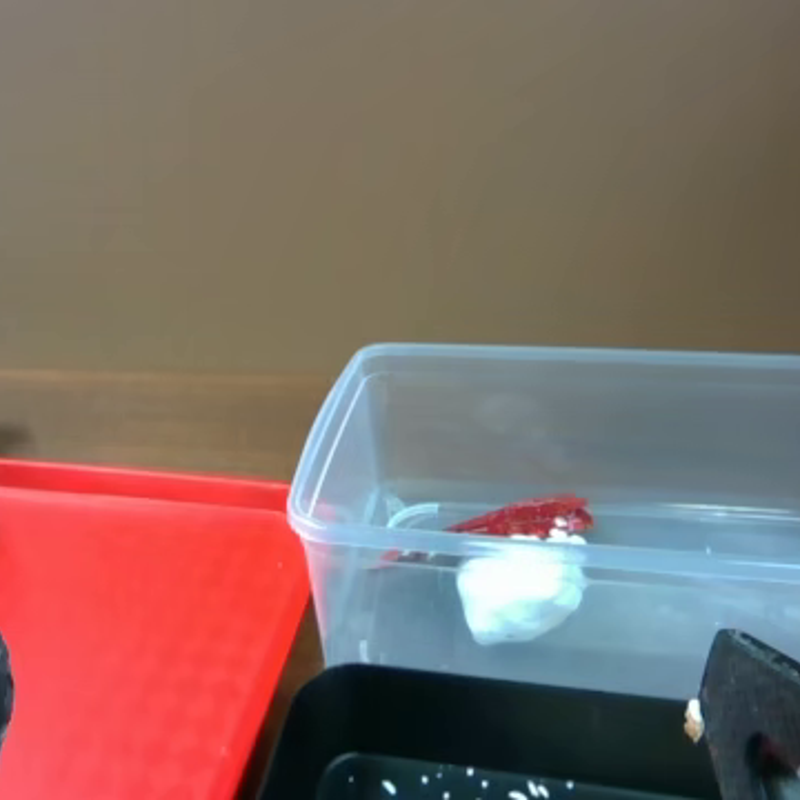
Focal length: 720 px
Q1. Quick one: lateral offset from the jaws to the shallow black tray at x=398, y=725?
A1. right by 0.7 inches

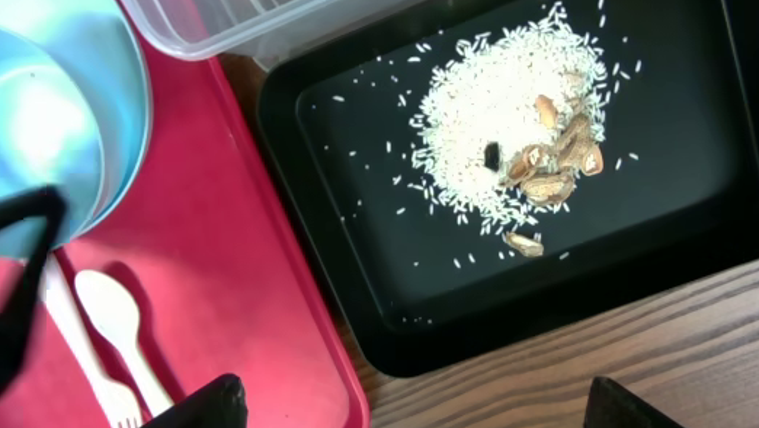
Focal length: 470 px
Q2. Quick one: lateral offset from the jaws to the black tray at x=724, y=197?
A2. right by 7.3 inches

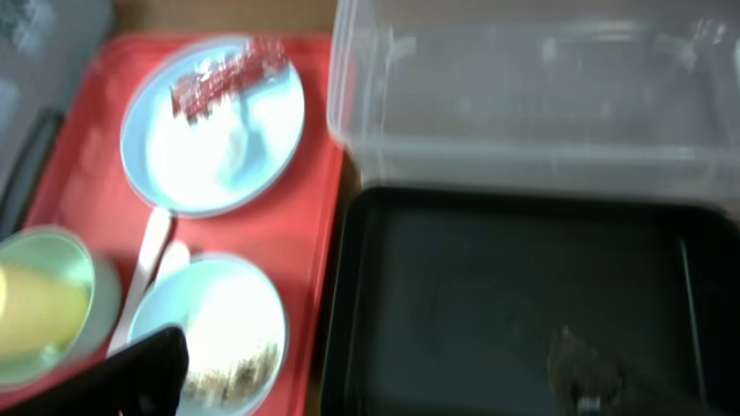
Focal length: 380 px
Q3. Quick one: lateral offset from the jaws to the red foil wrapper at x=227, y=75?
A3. left by 5.3 inches

